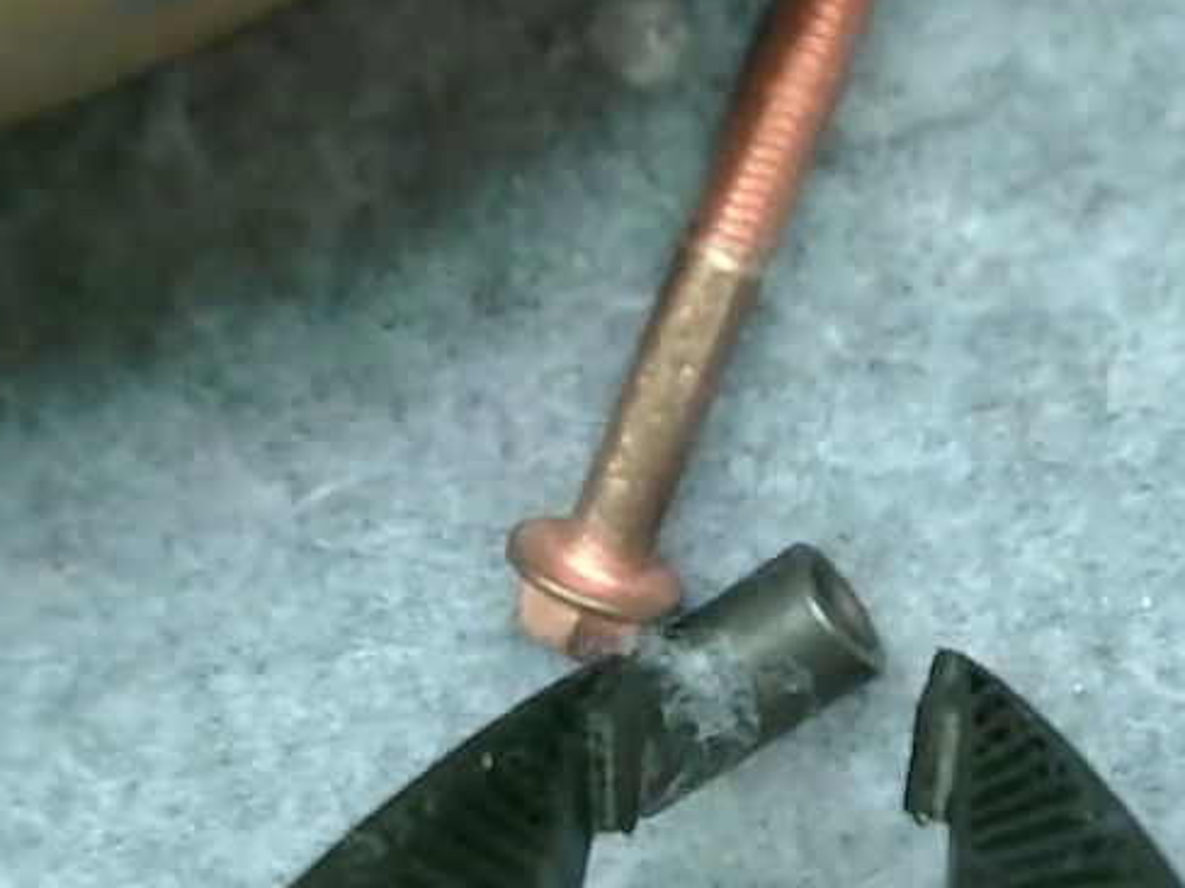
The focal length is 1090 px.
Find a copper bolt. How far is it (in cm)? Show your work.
Pixel: (593, 576)
Opposite edges: (556, 645), (870, 5)
Size in the image = √((870 - 556)² + (645 - 5)²) = 713 px
Real size ≈ 7.0 cm
Depth = focal length × real size / size in the image = 1090 × 7.0 / 713 = 10.7 cm
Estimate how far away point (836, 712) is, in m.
0.137
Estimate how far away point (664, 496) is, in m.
0.117
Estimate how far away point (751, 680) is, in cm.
11.6
